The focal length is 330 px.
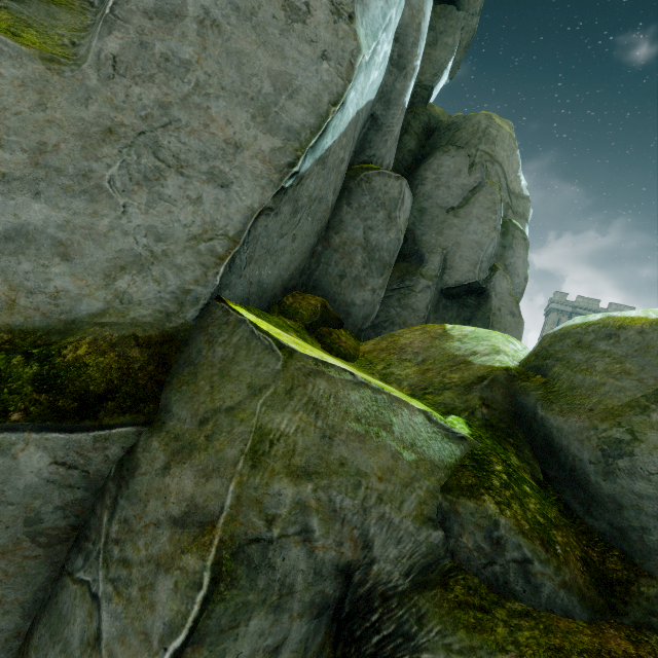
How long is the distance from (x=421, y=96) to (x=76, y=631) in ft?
43.6

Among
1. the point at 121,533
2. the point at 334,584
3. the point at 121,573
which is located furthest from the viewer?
the point at 334,584

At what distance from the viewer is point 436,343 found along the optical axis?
17.5 feet

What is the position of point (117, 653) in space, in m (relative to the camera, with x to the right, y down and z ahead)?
(-1.13, 1.73, 1.76)

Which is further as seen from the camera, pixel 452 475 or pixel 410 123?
pixel 410 123

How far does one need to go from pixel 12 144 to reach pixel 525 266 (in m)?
10.2

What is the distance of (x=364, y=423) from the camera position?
265 cm

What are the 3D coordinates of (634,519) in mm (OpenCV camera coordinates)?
(2348, 1464, 2525)

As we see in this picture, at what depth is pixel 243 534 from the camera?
2.01 meters

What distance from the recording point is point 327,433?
2.49 meters

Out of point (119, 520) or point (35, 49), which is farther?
point (35, 49)

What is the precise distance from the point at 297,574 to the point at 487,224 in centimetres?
871

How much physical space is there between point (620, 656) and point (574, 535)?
0.77 m

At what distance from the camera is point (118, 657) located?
5.72ft

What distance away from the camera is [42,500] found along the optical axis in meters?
2.35

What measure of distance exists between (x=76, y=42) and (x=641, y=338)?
6.59 metres

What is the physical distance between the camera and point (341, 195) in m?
6.30

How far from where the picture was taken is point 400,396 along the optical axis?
301 centimetres

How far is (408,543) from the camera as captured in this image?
2.38 m

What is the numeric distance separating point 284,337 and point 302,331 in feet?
5.98

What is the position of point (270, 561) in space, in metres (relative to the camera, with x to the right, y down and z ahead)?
(-0.36, 1.44, 2.04)

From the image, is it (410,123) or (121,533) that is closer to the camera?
(121,533)

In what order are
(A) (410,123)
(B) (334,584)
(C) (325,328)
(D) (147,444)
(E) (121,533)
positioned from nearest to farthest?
(E) (121,533) → (B) (334,584) → (D) (147,444) → (C) (325,328) → (A) (410,123)
